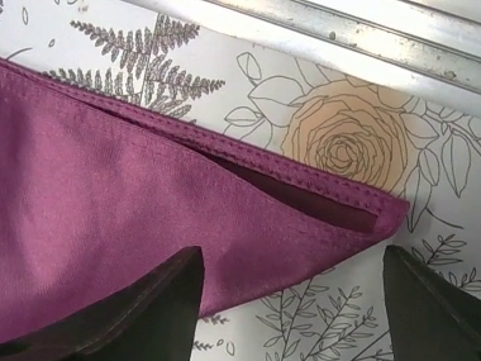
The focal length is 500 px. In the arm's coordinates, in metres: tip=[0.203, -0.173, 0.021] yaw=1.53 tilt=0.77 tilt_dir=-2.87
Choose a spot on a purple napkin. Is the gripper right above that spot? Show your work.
Purple napkin: pixel (41, 190)
Going straight down, the gripper lands at: (298, 254)
Offset right in the picture ≈ -0.104 m
Offset up in the picture ≈ 0.016 m
Picture right, in the arm's axes = (cos(yaw), sin(yaw)) = (cos(1.53), sin(1.53)) = (0.041, 0.999)
Picture up, in the arm's axes = (-sin(yaw), cos(yaw)) = (-0.999, 0.041)
Move = offset right × picture right + offset up × picture up = -0.104 × (0.041, 0.999) + 0.016 × (-0.999, 0.041) = (-0.020, -0.103) m
Goal = tip + move = (0.203, -0.173) + (-0.020, -0.103) = (0.183, -0.276) m
Length of the move = √((-0.020)² + (-0.103)²) = 0.105 m
Lined up (within 0.02 m)? 0.105 ≥ 0.02, so no
